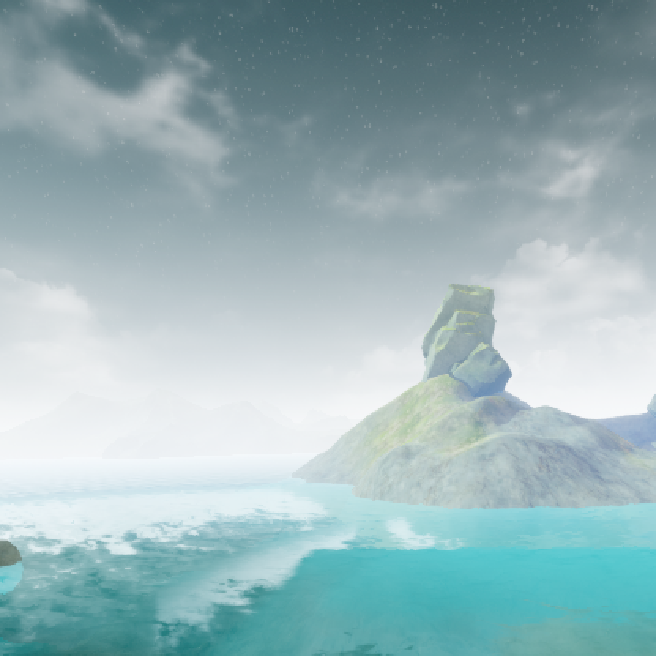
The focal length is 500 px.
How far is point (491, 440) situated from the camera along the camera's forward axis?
119 ft

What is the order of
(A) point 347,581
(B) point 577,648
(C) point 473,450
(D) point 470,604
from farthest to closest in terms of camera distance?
(C) point 473,450
(A) point 347,581
(D) point 470,604
(B) point 577,648

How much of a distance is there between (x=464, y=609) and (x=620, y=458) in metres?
20.2

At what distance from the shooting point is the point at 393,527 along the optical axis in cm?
3352

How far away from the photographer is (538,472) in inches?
1300

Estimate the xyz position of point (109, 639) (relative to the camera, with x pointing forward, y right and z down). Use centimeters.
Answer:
(2772, -1193, 1723)

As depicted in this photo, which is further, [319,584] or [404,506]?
[404,506]

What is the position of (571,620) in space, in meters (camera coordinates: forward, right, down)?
(22.48, 11.32, 13.61)

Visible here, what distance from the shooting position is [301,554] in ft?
123

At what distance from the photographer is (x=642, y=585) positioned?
23.0 metres

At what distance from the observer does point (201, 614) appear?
31377 mm

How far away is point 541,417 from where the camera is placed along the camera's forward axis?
1678 inches

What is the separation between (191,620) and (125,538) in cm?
2938

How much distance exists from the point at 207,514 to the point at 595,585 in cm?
4677

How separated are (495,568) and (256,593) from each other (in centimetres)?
1572

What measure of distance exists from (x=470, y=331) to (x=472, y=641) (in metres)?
47.8

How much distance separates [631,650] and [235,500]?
50268 mm

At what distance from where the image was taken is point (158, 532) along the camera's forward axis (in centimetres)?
5694

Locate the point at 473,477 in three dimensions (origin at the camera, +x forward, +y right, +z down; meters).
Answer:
(33.78, 10.05, 10.30)

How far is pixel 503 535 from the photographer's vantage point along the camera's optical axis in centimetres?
2876

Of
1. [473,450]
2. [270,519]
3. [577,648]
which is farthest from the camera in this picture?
[270,519]

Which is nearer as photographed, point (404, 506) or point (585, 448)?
point (404, 506)

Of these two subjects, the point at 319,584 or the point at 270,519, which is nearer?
the point at 319,584
